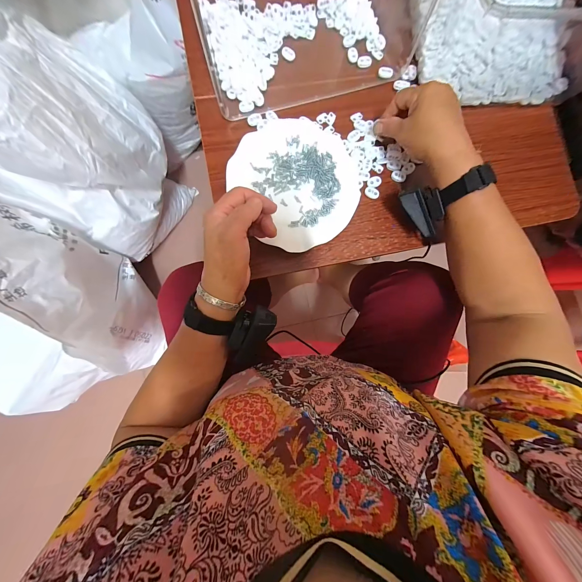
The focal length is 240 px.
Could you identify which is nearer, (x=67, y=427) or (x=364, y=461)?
(x=364, y=461)

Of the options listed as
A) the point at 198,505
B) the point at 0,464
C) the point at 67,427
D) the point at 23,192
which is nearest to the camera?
the point at 198,505

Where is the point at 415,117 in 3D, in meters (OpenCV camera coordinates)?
(0.152, -0.210, 0.297)

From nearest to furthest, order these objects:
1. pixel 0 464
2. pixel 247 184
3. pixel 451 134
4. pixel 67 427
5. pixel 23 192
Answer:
pixel 451 134
pixel 247 184
pixel 23 192
pixel 0 464
pixel 67 427

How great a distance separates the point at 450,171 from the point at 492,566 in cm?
33.5

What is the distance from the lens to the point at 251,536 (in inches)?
5.87

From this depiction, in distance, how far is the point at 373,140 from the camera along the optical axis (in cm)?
37.5

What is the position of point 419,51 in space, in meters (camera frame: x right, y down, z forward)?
(0.197, -0.368, 0.375)

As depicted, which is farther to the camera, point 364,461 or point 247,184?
point 247,184

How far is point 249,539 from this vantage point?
148mm

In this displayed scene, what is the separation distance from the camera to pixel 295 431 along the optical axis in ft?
0.69

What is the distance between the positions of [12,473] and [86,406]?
25.9 cm

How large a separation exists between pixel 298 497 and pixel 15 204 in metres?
0.70

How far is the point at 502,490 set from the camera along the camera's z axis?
6.05 inches

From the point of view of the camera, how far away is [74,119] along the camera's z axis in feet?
1.39

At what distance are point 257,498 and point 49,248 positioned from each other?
53.3 centimetres

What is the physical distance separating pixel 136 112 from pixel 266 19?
14.02 inches

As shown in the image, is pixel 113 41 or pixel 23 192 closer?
pixel 23 192

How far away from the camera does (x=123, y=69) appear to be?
1.788 feet

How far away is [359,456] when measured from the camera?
0.20 metres

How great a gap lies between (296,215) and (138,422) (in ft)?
1.08

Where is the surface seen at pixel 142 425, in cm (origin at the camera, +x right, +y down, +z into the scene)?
(-16.9, 15.3, 27.8)

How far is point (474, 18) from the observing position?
14.06 inches
